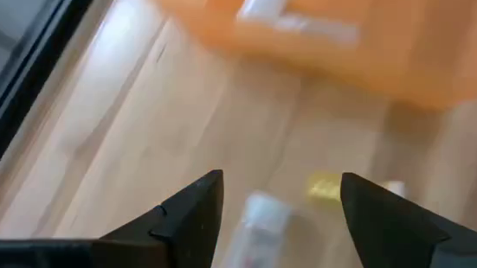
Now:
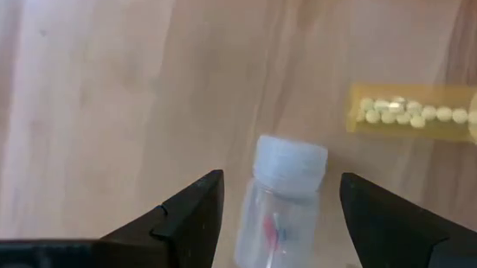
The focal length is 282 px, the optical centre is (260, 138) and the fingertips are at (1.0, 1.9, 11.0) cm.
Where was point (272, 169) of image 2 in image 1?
[254, 212]
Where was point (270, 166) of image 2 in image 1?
[253, 211]
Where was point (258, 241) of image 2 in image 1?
out of view
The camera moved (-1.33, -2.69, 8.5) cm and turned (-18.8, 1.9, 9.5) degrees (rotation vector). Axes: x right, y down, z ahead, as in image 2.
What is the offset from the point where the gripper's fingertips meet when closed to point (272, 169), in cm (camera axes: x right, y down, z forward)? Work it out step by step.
Same point in image 1: (254, 212)
Lens distortion: small
Without the rotation = (254, 212) rotated by (18.8, -1.9, -9.5) degrees = (249, 119)
Shift in y = 119 - 169 = -50 px
Pixels from centre = 119 - 138 = -19 px
Depth = (focal length × move down - pixels from centre × move ahead) / shift = (282 × (-2.69) - (-19) × 8.5) / (-50) = (-758.58 - (-161.5)) / (-50) = -597.08 / (-50) = 11.9 cm
Right of the camera = (x - centre x) × depth / focal length = (272 - 260) × 11.9 / 282 = 0.5 cm
Down from the camera = (y - centre y) × depth / focal length = (169 - 138) × 11.9 / 282 = 1.3 cm
From the fingertips = (right, down, depth) - fingertips = (0.5, 1.3, 11.9) - (1.0, 1.9, 11.0) = (-0.5, -0.6, 0.9) cm
Between the fingers? maybe
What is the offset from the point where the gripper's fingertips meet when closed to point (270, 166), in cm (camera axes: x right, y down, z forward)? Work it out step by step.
Same point in image 1: (253, 211)
Lens distortion: small
Without the rotation = (253, 211) rotated by (18.8, -1.9, -9.5) degrees = (248, 118)
Shift in y = 118 - 166 = -48 px
Pixels from centre = 118 - 138 = -20 px
Depth = (focal length × move down - pixels from centre × move ahead) / shift = (282 × (-2.69) - (-20) × 8.5) / (-48) = (-758.58 - (-170)) / (-48) = -588.58 / (-48) = 12.3 cm
Right of the camera = (x - centre x) × depth / focal length = (270 - 260) × 12.3 / 282 = 0.4 cm
Down from the camera = (y - centre y) × depth / focal length = (166 - 138) × 12.3 / 282 = 1.2 cm
From the fingertips = (right, down, depth) - fingertips = (0.4, 1.2, 12.3) - (1.0, 1.9, 11.0) = (-0.6, -0.7, 1.3) cm
Between the fingers? maybe
